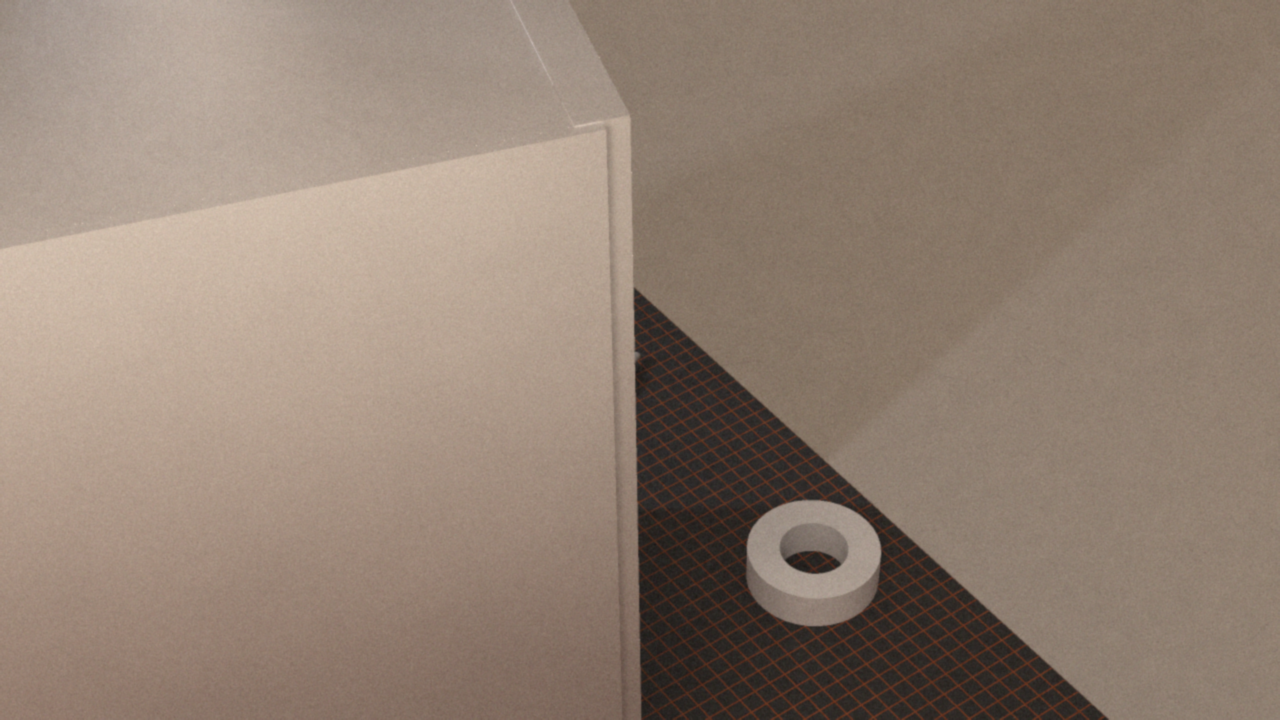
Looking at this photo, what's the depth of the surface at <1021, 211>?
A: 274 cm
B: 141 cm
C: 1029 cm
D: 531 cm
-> A: 274 cm
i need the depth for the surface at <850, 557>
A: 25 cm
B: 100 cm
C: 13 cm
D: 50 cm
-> B: 100 cm
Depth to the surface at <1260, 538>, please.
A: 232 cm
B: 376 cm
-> A: 232 cm
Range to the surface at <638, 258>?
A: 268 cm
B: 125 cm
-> A: 268 cm
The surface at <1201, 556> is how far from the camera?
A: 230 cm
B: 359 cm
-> A: 230 cm
